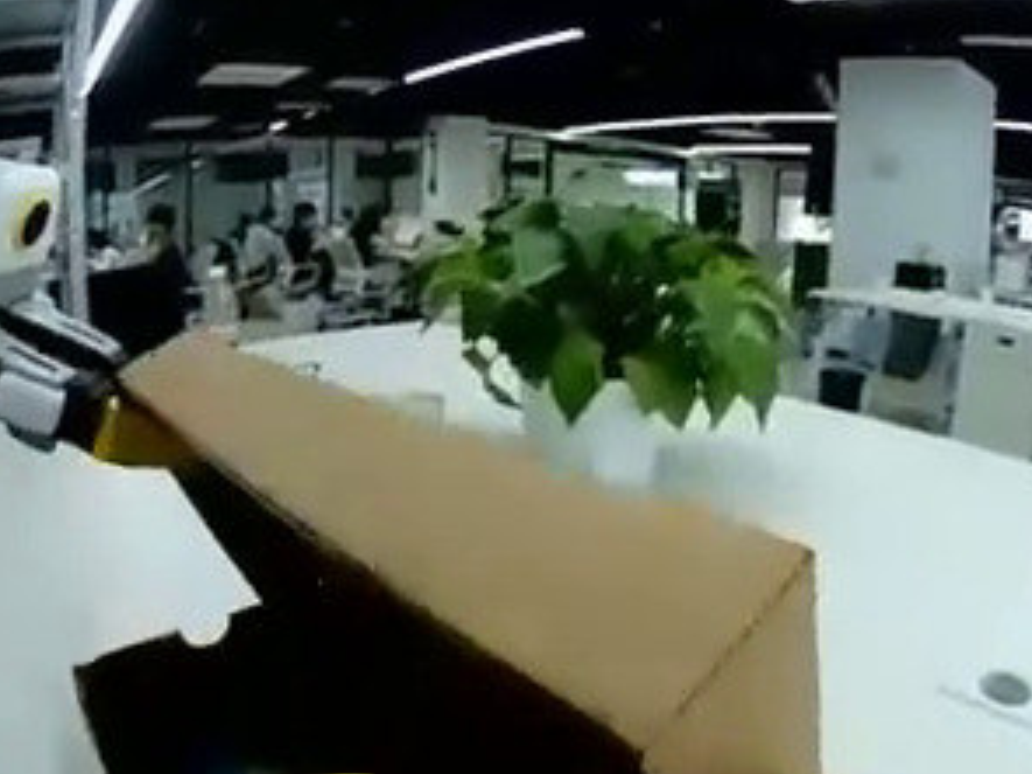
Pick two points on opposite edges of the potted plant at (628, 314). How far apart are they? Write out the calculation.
Actual span: about 25.8 cm
Opposite edges: (519, 405), (721, 238)
Span in pixels = sqrt((721 - 519)^2 + (405 - 238)^2) = 262 px
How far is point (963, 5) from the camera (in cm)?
384.9
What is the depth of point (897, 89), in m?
4.92
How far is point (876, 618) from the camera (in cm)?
52.3
